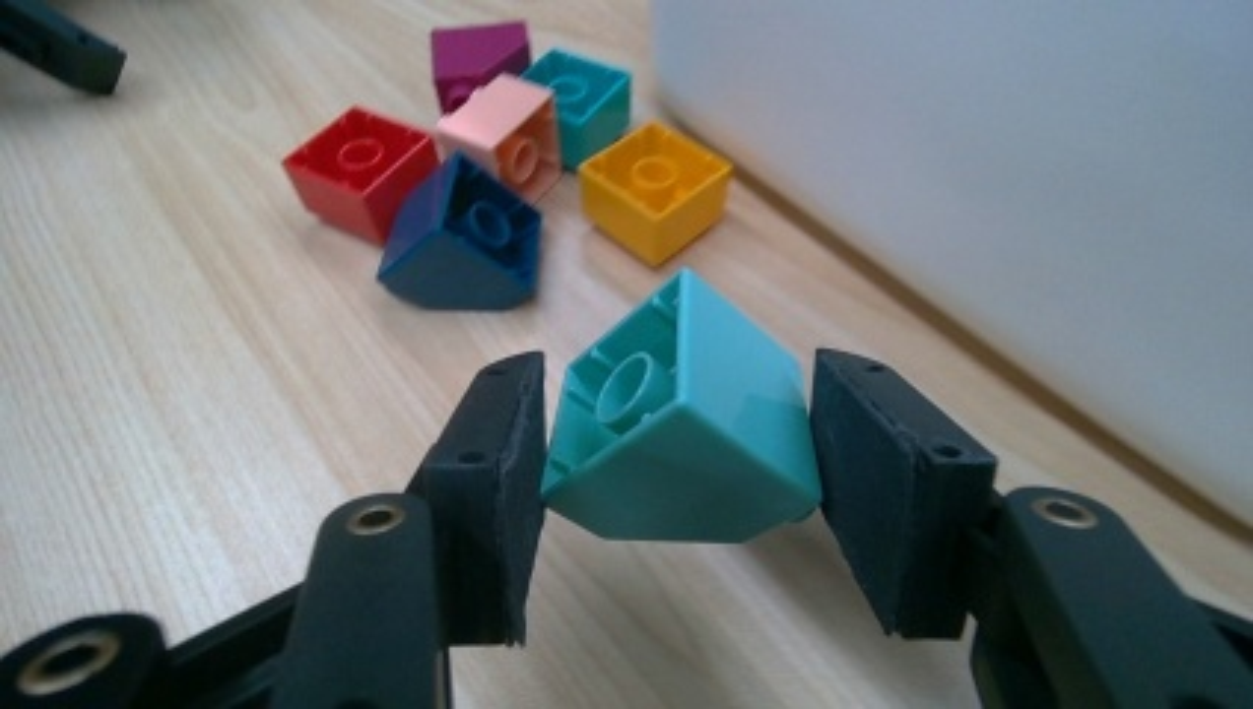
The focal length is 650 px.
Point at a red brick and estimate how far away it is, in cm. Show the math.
Pixel: (359, 166)
Edges: (322, 217), (390, 120)
Apparent size = √((390 − 322)² + (217 − 120)²) = 118 px
Actual size ≈ 3.6 cm
Distance from the camera = focal length × actual size / apparent size = 650 × 3.6 / 118 = 19.8 cm
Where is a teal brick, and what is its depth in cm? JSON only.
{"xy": [681, 423], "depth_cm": 8.1}
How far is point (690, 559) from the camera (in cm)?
14.1
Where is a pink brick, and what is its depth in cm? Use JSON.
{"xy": [506, 131], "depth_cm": 17.9}
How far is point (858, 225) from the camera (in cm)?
17.7
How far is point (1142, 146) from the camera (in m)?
0.111
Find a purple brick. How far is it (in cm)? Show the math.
Pixel: (480, 57)
Edges: (432, 71), (526, 63)
Apparent size = √((526 − 432)² + (71 − 63)²) = 94 px
Actual size ≈ 3.0 cm
Distance from the camera = focal length × actual size / apparent size = 650 × 3.0 / 94 = 20.7 cm
